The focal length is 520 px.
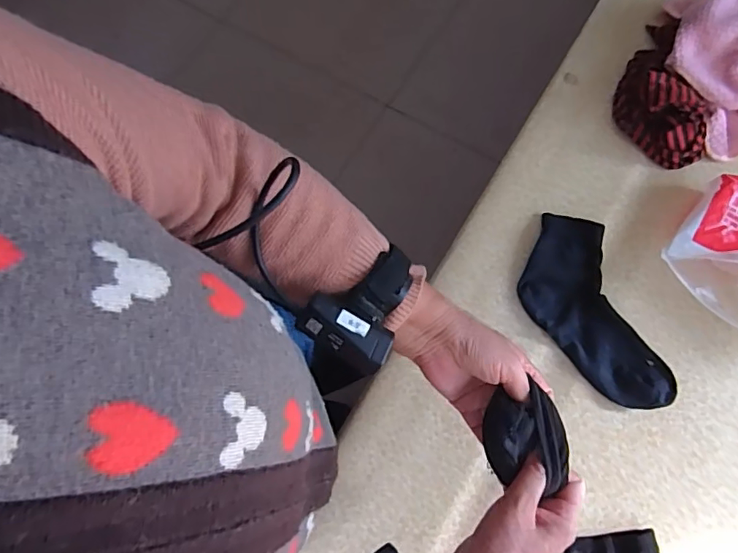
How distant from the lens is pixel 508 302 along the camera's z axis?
0.604m

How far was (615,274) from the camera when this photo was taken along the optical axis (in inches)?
23.05

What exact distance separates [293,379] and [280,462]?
0.042 m

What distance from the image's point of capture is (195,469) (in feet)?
0.695

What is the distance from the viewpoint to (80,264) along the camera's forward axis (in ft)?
0.644

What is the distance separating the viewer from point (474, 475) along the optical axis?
56.5cm

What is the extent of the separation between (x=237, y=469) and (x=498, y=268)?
44.9cm

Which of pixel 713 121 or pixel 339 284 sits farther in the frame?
pixel 713 121

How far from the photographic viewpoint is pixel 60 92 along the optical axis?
238 mm

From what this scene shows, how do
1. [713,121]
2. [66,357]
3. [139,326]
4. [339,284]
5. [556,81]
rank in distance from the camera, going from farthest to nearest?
1. [556,81]
2. [713,121]
3. [339,284]
4. [139,326]
5. [66,357]

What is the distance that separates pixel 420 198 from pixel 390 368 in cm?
114.3

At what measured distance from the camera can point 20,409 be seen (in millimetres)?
169

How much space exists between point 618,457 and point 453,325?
0.281 meters

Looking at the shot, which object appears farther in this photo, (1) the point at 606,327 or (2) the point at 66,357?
(1) the point at 606,327

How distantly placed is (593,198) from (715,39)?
9.53 inches

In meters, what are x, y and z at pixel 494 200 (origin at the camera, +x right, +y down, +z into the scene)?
(0.159, -0.096, 0.631)

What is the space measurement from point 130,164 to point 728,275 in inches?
24.24

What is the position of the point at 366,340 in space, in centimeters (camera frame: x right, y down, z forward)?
(0.1, 4.6, 39.2)

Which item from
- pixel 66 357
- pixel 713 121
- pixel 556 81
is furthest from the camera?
pixel 556 81

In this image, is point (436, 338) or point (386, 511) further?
point (386, 511)

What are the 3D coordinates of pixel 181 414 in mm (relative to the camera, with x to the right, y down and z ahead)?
(-68, 51, 209)

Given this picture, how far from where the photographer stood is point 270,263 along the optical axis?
39.2 cm

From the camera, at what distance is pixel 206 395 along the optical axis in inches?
8.72
